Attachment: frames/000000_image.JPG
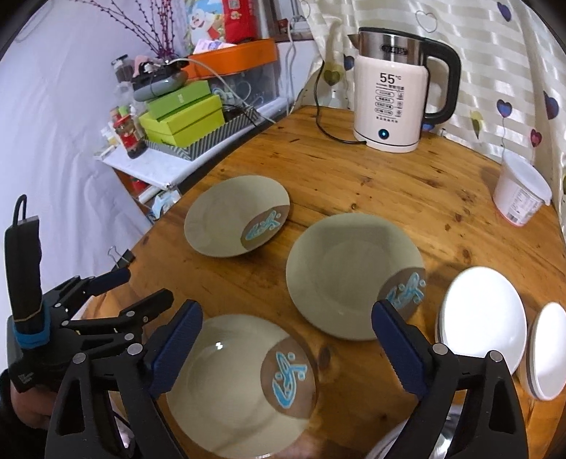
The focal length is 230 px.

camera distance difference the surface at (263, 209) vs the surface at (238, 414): 150 mm
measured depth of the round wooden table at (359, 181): 327 mm
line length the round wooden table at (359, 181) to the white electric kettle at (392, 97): 164 mm
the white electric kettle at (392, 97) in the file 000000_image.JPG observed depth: 296 mm
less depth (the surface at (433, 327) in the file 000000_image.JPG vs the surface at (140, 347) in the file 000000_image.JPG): The surface at (140, 347) in the file 000000_image.JPG
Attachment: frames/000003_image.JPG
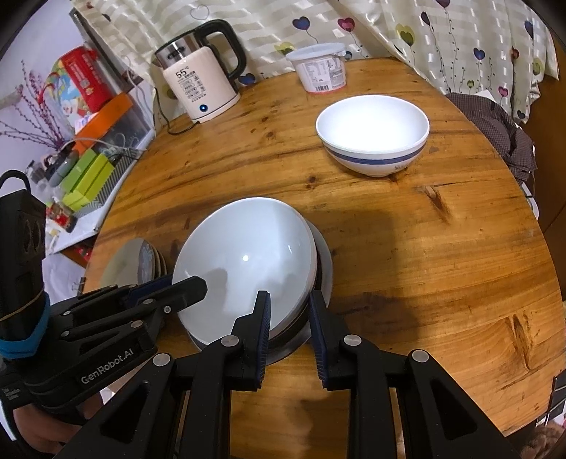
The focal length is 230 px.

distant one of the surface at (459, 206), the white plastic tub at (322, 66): The white plastic tub at (322, 66)
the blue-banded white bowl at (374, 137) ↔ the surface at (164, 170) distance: 398 mm
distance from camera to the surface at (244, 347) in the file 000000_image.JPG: 192 mm
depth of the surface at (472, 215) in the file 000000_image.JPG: 256 mm
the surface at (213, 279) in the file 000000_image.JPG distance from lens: 254 mm
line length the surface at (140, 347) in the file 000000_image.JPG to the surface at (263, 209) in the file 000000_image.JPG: 247 mm
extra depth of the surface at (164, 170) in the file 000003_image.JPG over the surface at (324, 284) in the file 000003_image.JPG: 275 mm
